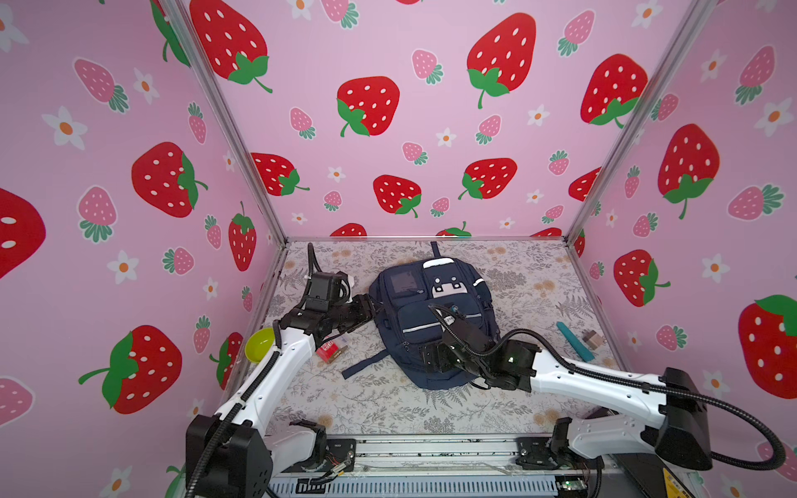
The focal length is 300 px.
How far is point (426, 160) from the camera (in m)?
1.024
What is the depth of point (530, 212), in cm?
118.3
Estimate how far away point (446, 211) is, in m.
1.187
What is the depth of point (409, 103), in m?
0.888
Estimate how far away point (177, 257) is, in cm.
72.3
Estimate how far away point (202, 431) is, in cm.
39.6
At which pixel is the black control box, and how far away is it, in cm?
(642, 472), 69.9 cm
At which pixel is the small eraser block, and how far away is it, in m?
(595, 340), 0.934 m
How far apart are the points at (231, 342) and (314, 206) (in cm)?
55.2
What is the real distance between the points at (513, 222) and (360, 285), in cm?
66.5
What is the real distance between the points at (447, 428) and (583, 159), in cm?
95.6
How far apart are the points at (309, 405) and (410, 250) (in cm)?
64.7
